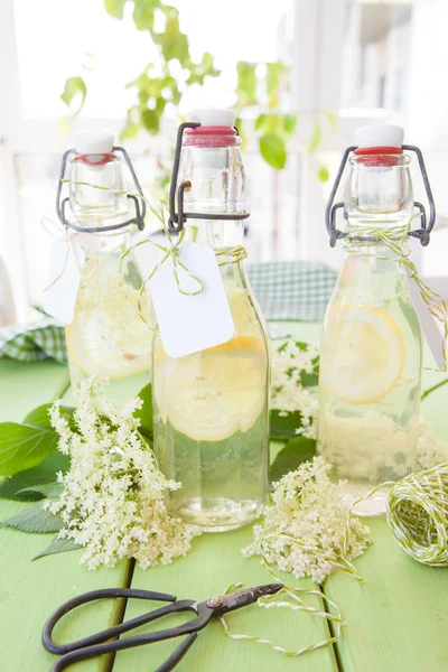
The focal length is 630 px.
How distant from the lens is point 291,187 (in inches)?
105

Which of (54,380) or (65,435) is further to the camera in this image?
(54,380)

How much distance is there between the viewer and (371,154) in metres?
0.46

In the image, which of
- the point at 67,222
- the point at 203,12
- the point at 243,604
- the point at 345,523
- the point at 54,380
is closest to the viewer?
the point at 243,604

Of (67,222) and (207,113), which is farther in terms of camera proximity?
(67,222)

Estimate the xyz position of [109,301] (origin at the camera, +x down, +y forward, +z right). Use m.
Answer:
(-0.03, 0.64, -0.12)

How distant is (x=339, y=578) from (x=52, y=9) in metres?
2.42

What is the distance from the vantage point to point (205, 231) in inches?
18.5

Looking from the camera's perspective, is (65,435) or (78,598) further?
(65,435)

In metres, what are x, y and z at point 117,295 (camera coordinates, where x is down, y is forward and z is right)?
(-0.04, 0.64, -0.11)

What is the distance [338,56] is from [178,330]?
231 cm

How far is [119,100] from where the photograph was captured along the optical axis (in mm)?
2438

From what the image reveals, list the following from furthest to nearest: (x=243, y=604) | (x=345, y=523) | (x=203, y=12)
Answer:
(x=203, y=12) > (x=345, y=523) > (x=243, y=604)

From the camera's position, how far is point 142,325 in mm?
649

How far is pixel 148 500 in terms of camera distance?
0.47 meters

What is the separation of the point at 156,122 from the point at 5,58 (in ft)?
3.13

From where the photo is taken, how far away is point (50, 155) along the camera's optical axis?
250 centimetres

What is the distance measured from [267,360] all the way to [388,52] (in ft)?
7.76

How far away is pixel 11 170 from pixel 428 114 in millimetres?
1675

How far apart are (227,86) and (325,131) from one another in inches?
17.3

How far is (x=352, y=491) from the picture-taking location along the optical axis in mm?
524

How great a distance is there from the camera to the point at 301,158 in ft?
8.57

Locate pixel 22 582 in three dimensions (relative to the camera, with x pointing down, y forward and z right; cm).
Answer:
(17, 44, -14)
